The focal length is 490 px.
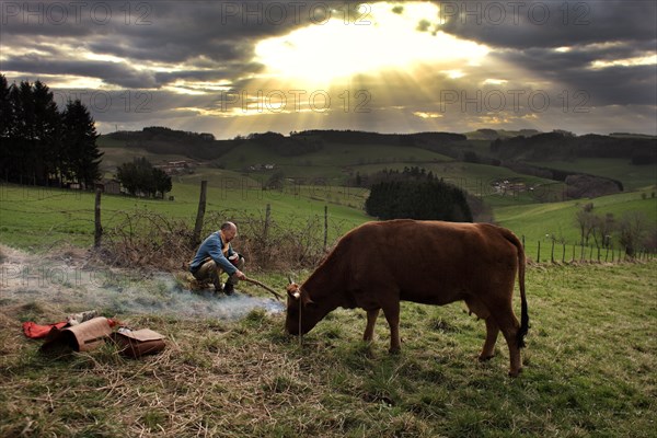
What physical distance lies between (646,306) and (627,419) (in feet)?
44.1

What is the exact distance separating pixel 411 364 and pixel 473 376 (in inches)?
37.5

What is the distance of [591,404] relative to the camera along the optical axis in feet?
22.5

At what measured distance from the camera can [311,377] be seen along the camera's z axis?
6.98 metres

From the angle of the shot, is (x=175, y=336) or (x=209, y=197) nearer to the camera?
(x=175, y=336)

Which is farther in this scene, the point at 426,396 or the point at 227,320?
the point at 227,320

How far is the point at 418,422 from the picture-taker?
5770mm

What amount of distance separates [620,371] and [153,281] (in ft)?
31.8

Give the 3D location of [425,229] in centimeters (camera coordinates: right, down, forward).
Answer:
(164, 18, 829)

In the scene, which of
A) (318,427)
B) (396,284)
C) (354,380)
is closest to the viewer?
(318,427)

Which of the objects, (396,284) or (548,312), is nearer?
(396,284)

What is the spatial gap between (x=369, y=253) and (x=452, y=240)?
138 centimetres

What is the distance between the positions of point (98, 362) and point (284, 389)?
2.47 meters

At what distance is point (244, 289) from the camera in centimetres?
1188

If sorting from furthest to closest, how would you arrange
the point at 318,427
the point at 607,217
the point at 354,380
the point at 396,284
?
the point at 607,217, the point at 396,284, the point at 354,380, the point at 318,427

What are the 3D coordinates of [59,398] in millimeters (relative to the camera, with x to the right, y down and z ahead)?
(-3040, 2025, 5551)

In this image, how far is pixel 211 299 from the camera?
1055 centimetres

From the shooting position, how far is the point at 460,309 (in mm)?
12656

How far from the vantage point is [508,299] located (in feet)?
25.4

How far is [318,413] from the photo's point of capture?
587cm

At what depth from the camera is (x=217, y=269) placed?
35.5 feet

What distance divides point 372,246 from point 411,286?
0.91 m

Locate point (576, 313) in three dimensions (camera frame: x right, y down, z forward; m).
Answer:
(7.32, 2.79, 14.48)
